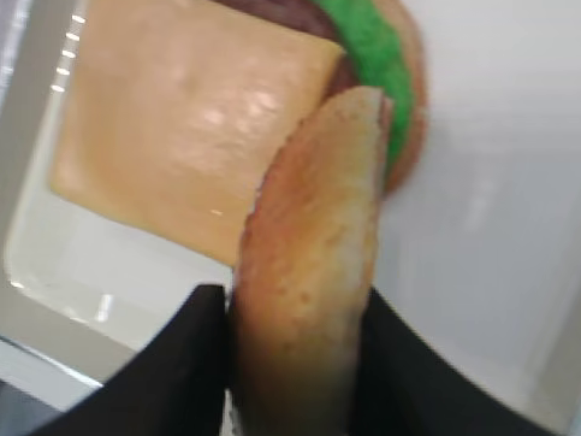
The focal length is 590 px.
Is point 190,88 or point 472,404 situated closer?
point 472,404

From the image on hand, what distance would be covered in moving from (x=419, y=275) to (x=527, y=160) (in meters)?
0.063

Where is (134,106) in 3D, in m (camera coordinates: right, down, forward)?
(-0.056, -0.040, 0.207)

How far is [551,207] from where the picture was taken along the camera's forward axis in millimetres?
236

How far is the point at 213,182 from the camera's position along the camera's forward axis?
0.674 ft

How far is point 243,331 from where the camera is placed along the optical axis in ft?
0.344

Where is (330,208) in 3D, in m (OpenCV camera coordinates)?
(0.007, -0.002, 0.101)

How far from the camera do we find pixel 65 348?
27.2 centimetres

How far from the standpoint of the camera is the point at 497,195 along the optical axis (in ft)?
0.784

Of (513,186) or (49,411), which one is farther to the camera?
(49,411)

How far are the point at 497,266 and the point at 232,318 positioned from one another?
163 mm

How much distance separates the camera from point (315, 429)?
0.324ft

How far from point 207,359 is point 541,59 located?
19.3 cm

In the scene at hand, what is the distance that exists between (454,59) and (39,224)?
202mm

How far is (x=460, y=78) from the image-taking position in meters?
0.235

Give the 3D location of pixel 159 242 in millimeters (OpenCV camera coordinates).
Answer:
(-60, 11, 269)

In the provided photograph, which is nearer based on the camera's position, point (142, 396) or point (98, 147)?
point (142, 396)

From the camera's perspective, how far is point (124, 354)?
27.7 centimetres

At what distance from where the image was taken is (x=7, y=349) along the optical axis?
0.282 m

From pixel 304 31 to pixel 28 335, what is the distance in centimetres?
18.6

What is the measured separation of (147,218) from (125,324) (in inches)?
3.42

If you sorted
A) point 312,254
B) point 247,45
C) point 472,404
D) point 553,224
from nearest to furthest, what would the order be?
point 472,404 → point 312,254 → point 247,45 → point 553,224

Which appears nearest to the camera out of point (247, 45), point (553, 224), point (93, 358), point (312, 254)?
point (312, 254)
